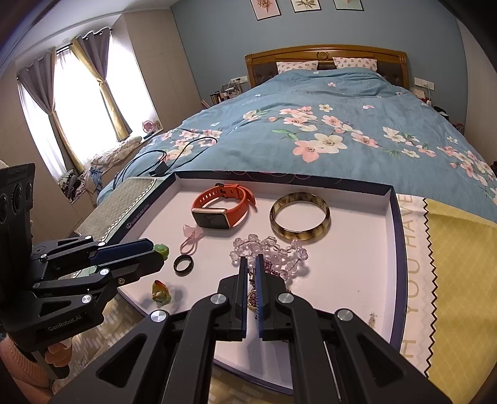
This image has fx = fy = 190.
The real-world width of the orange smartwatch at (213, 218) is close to 7 cm.
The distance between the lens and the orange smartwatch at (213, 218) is 20 cm.
